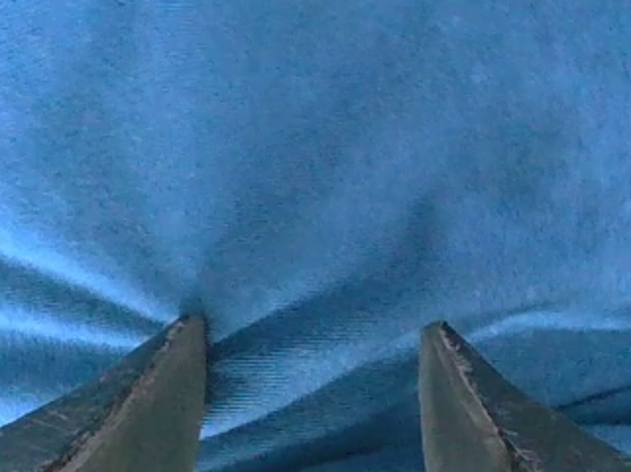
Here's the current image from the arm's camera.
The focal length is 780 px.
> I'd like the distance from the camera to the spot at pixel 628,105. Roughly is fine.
approx. 0.13 m
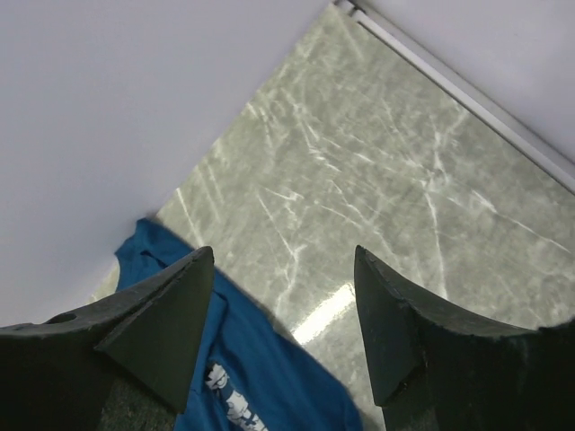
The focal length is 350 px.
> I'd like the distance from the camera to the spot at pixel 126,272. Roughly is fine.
approx. 0.54 m
